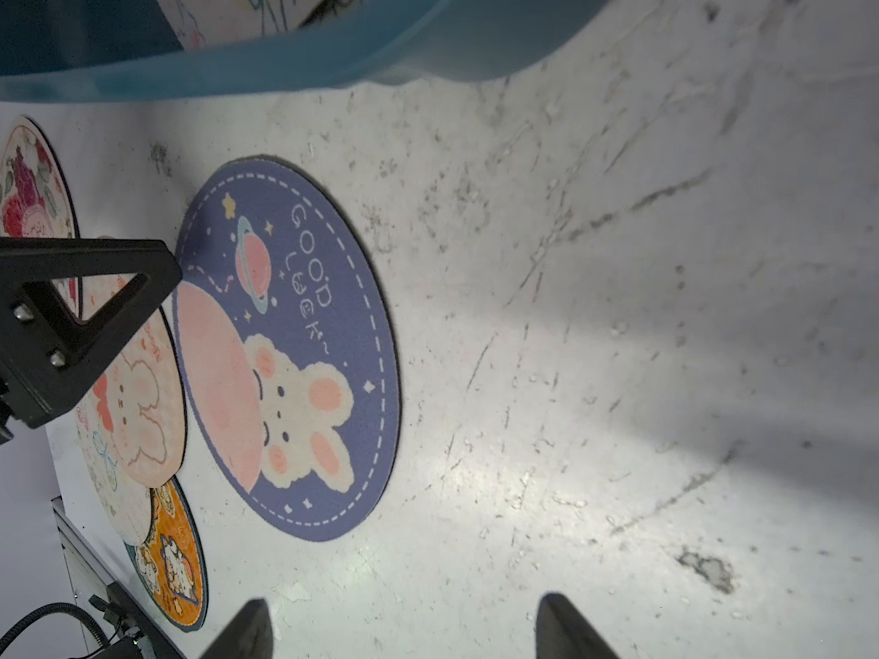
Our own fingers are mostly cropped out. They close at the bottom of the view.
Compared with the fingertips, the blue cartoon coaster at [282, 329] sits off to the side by 5.9 centimeters to the left.
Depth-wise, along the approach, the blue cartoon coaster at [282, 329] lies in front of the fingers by 13.3 centimeters.
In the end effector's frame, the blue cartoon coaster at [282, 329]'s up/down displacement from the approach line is 1.4 centimeters up.
